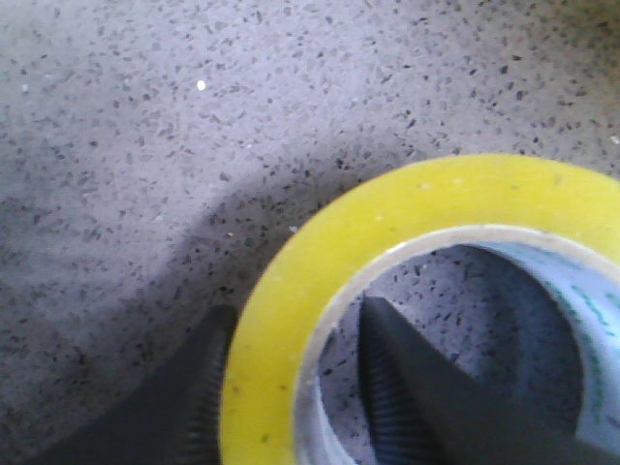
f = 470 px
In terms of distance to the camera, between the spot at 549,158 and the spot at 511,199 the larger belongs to the spot at 549,158.
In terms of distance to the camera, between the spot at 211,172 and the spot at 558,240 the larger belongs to the spot at 211,172.
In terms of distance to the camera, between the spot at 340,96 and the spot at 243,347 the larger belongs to the spot at 340,96.
